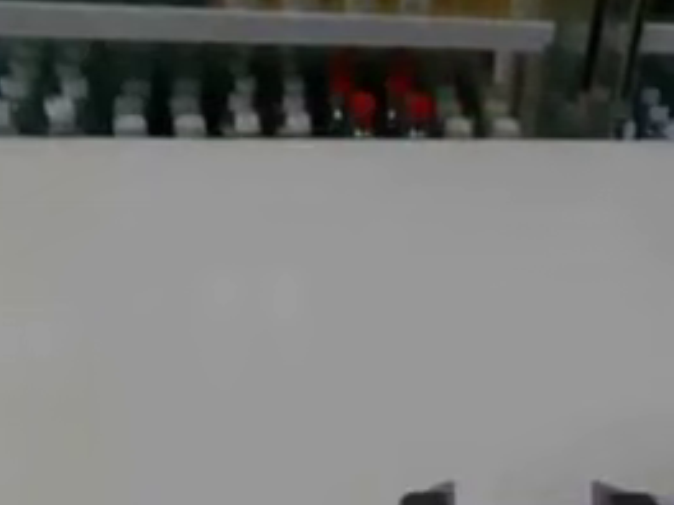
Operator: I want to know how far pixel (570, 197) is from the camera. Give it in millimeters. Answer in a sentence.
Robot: Pixel (570, 197) has a depth from the camera of 549 mm.
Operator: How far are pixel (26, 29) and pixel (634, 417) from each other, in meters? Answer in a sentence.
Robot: Measured point to point, pixel (26, 29) and pixel (634, 417) are 0.904 m apart.
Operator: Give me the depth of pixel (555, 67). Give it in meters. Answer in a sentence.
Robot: Measured from the camera, pixel (555, 67) is 1.101 m away.
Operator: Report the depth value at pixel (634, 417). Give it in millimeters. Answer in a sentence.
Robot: From the viewpoint of this photo, pixel (634, 417) is 374 mm away.
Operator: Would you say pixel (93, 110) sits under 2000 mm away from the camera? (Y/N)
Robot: Y
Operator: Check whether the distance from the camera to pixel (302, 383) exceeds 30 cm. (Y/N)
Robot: Y
